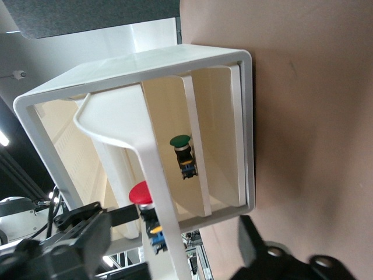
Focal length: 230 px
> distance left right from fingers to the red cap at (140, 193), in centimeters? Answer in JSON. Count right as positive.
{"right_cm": -4.1}
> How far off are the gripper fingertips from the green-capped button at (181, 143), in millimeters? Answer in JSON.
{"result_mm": 250}
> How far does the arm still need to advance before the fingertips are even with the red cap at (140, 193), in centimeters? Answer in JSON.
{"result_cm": 7.9}
